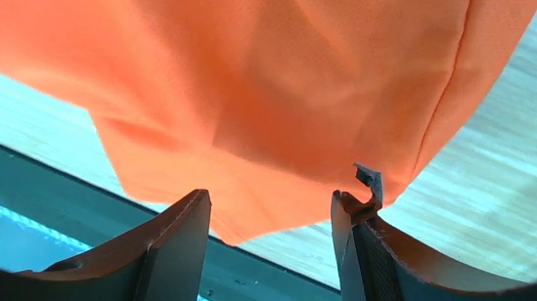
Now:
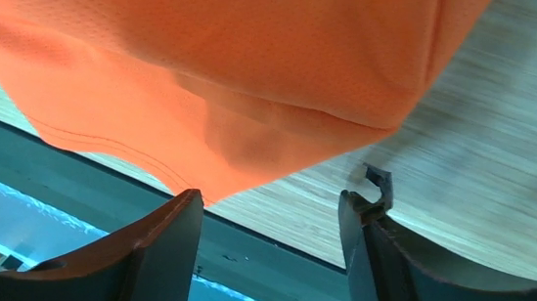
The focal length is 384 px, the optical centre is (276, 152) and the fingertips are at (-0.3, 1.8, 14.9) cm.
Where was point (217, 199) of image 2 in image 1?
[248, 238]
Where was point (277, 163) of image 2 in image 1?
[306, 213]
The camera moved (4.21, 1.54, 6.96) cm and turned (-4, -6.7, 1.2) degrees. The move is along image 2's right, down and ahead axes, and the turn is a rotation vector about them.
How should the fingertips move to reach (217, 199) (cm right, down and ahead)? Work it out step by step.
In image 1: (248, 238)
Lens distortion: small
Without the rotation = (248, 238) rotated by (4, 6.7, -1.2) degrees = (295, 210)
Shift in x = 295 − 217 = 78 px
Pixels from centre = 295 − 276 = 19 px
Depth = (focal length × move right − pixels from centre × move ahead) / shift = (384 × 4.21 − 19 × 6.96) / 78 = (1616.64 − 132.24) / 78 = 1484.4 / 78 = 19.0 cm
Right of the camera = (x − centre x) × depth / focal length = (217 − 276) × 19.0 / 384 = -2.9 cm
Down from the camera = (y − centre y) × depth / focal length = (199 − 152) × 19.0 / 384 = 2.3 cm
Offset = (right, down, depth) − fingertips = (-2.9, 2.3, 19.0) − (-0.3, 1.8, 14.9) = (-2.6, 0.5, 4.1) cm
Between the fingers? no
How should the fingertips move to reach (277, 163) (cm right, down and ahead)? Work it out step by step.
In image 1: (306, 213)
Lens distortion: small
Without the rotation = (306, 213) rotated by (4, 6.7, -1.2) degrees = (352, 185)
Shift in x = 352 − 277 = 75 px
Pixels from centre = 352 − 276 = 76 px
Depth = (focal length × move right − pixels from centre × move ahead) / shift = (384 × 4.21 − 76 × 6.96) / 75 = (1616.64 − 528.96) / 75 = 1087.68 / 75 = 14.5 cm
Right of the camera = (x − centre x) × depth / focal length = (277 − 276) × 14.5 / 384 = 0.0 cm
Down from the camera = (y − centre y) × depth / focal length = (163 − 152) × 14.5 / 384 = 0.4 cm
Offset = (right, down, depth) − fingertips = (0.0, 0.4, 14.5) − (-0.3, 1.8, 14.9) = (0.3, -1.4, -0.4) cm
Between the fingers? maybe
